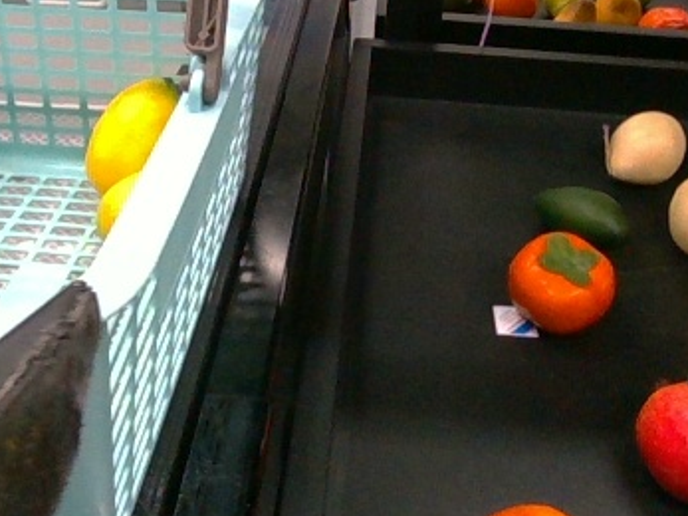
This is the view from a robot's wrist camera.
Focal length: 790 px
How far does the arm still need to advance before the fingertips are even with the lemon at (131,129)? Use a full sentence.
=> The gripper's remaining advance to be level with the lemon at (131,129) is 0.359 metres.
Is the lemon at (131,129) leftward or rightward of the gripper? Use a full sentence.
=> To grasp the lemon at (131,129), the jaws have to slide left.
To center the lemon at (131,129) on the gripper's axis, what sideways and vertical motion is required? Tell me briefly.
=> Shift 0.129 metres to the left and 0.169 metres down.
